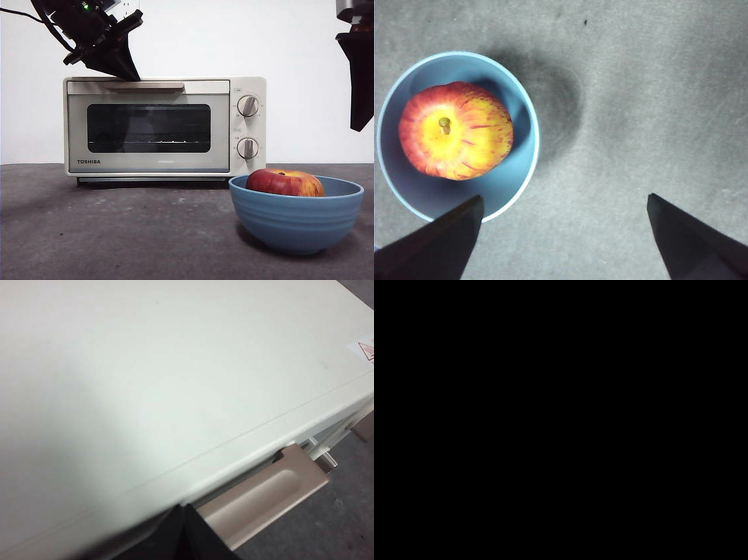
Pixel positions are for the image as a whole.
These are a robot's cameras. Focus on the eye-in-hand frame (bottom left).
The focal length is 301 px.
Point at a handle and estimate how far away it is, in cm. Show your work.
Location: (269, 495)
Opposite edges: (251, 477), (279, 517)
Apparent size = √((279 - 251)² + (517 - 477)²) = 49 px
Real size ≈ 2.1 cm
Distance = focal length · real size / apparent size = 301 · 2.1 / 49 = 12.9 cm
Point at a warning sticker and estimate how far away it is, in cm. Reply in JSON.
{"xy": [373, 346], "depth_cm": 19.9}
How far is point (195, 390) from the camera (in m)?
0.15
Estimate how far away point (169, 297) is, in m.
0.19
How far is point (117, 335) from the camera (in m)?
0.16
